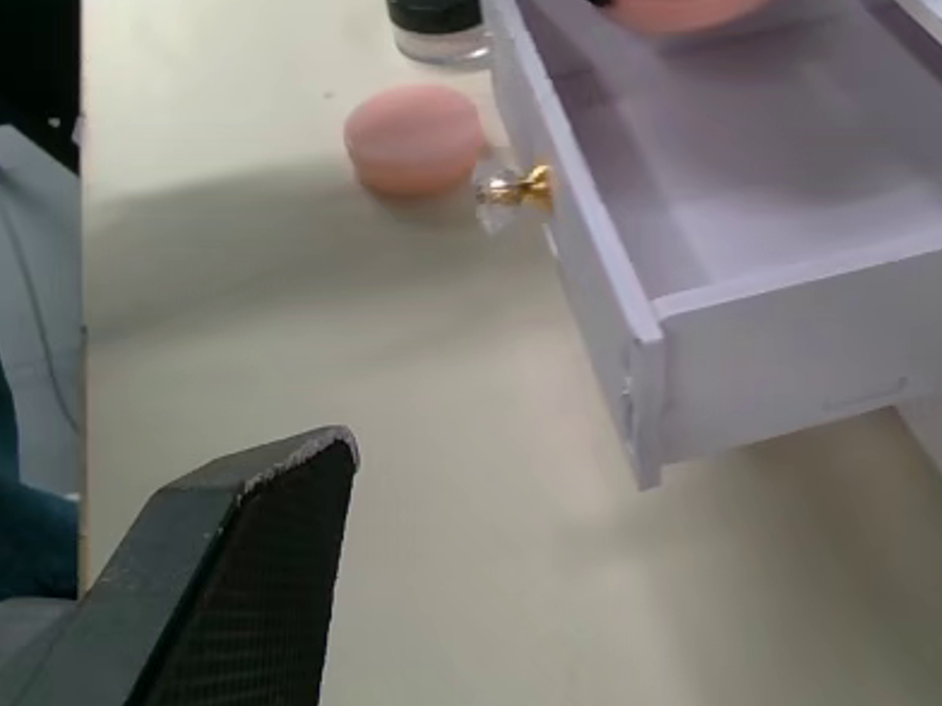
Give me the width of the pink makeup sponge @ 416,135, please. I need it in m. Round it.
0.05 m
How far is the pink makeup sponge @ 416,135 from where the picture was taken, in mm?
360 mm
